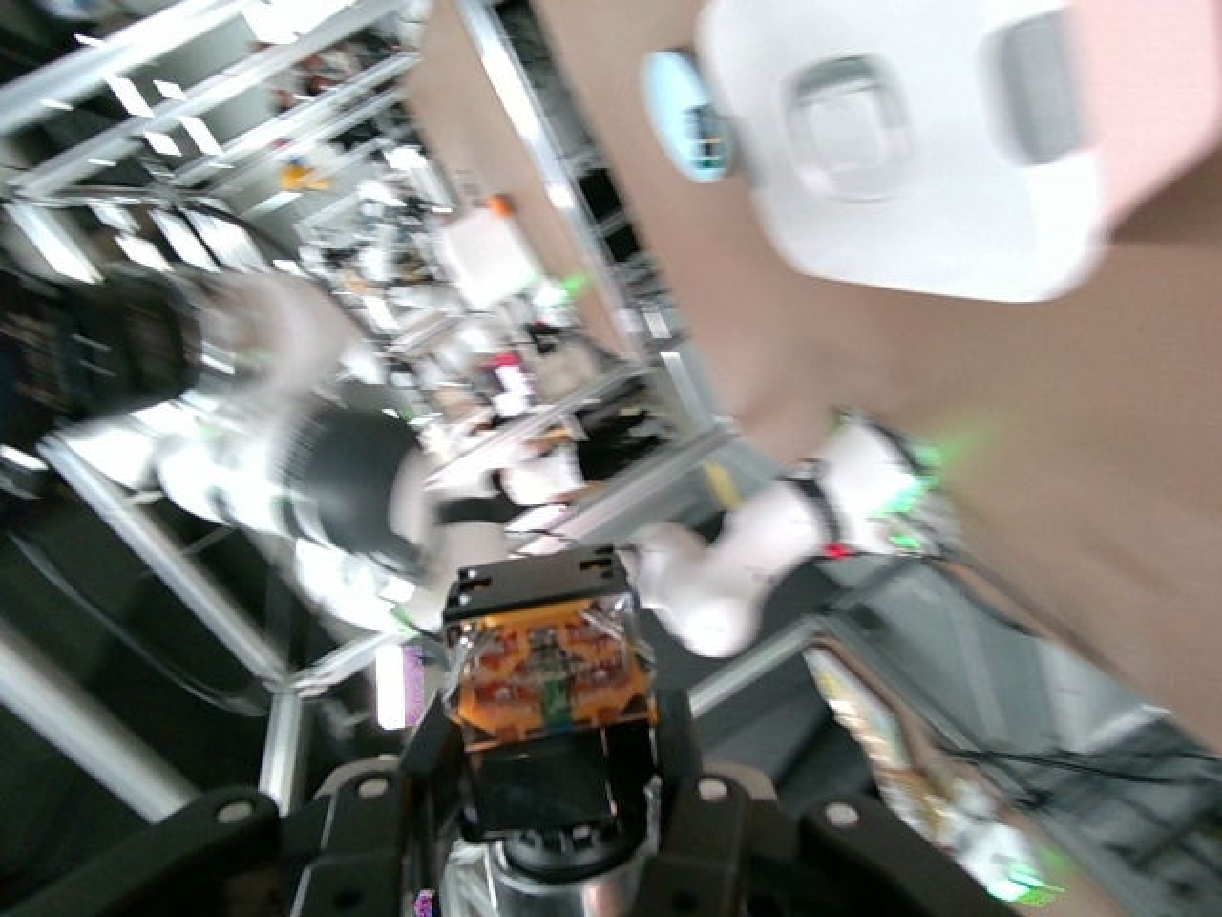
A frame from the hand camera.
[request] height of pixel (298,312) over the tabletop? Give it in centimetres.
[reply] 52.1
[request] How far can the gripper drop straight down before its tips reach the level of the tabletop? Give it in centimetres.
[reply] 47.1
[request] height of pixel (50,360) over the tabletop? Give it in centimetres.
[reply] 61.0
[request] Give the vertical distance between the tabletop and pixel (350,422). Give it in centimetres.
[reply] 52.2
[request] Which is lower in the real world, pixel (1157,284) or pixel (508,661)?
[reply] pixel (1157,284)
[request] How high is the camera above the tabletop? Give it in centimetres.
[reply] 44.9
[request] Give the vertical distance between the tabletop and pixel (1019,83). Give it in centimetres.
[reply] 15.7
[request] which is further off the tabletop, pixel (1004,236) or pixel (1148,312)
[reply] pixel (1004,236)
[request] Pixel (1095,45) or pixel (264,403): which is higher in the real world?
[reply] pixel (264,403)
